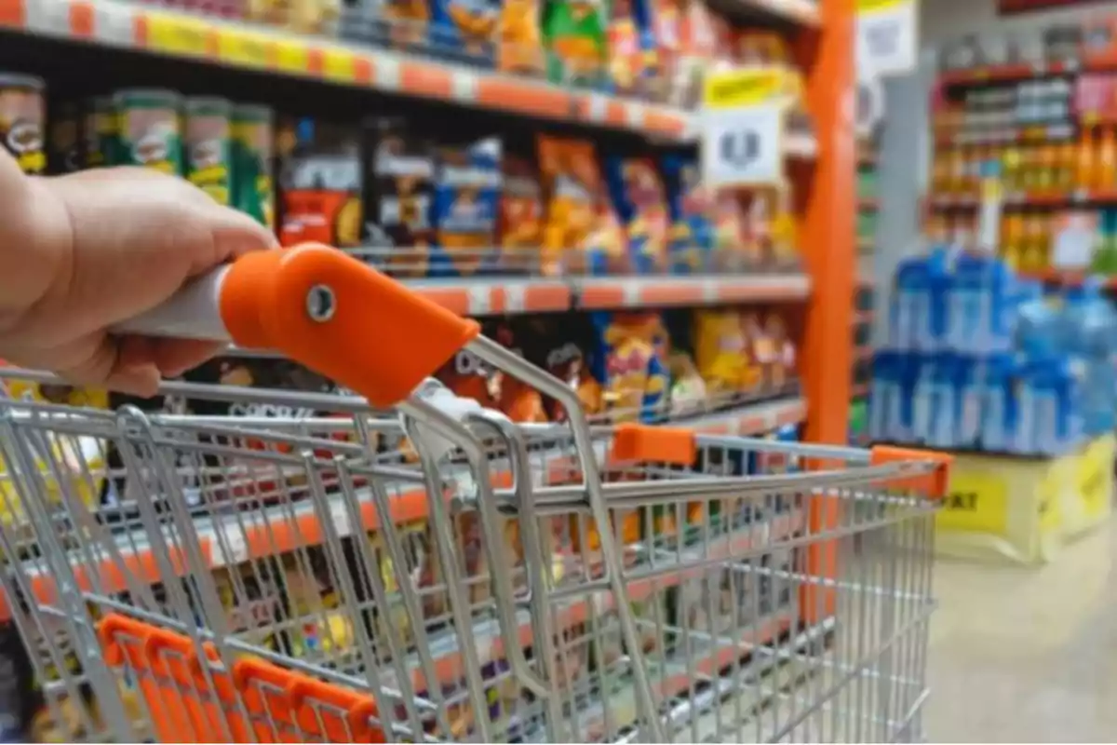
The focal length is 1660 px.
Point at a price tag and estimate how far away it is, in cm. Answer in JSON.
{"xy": [743, 128], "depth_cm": 363.6}
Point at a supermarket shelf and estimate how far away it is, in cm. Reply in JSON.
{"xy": [687, 290], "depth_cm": 360.0}
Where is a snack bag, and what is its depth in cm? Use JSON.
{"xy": [398, 196], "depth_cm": 304.0}
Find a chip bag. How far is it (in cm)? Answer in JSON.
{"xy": [465, 208], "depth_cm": 316.3}
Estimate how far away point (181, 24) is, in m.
2.573
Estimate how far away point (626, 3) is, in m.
3.734
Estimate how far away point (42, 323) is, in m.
1.681
